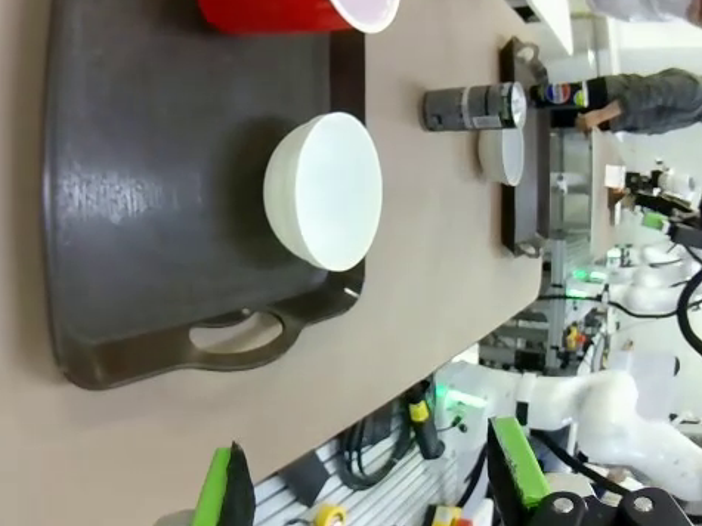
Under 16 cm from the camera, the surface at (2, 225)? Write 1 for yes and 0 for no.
0
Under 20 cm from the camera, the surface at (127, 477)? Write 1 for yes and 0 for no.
0
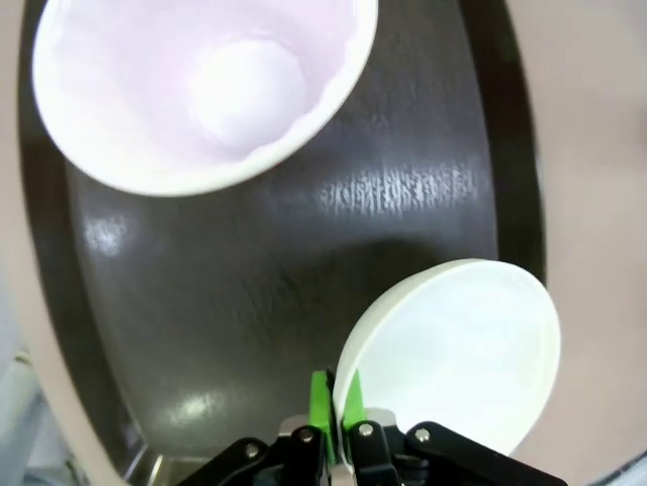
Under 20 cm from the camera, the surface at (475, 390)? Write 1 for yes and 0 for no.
1
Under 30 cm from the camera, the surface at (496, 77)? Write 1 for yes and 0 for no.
1
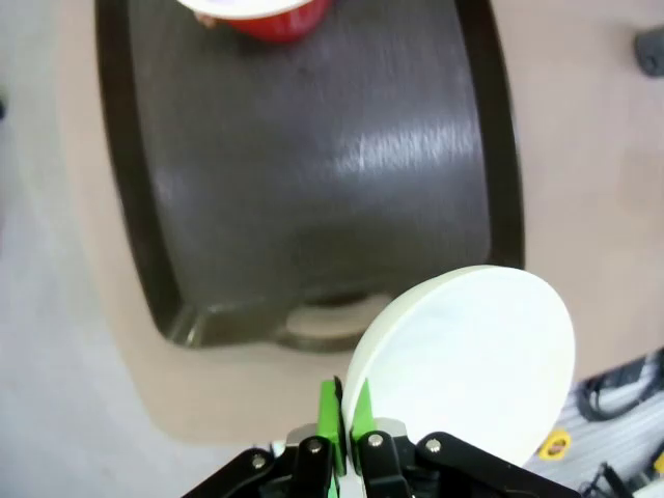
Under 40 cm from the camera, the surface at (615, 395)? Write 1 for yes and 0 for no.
0
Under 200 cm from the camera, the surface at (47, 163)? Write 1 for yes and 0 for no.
1
